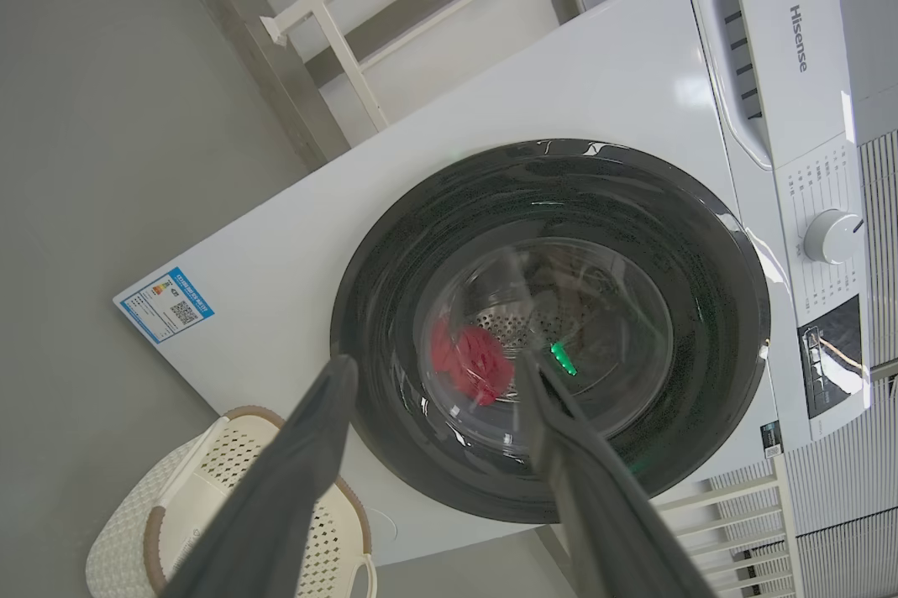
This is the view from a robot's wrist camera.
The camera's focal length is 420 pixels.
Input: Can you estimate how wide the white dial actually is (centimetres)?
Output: About 4.5 centimeters.
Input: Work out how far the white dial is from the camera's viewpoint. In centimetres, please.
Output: Roughly 37.9 centimeters.
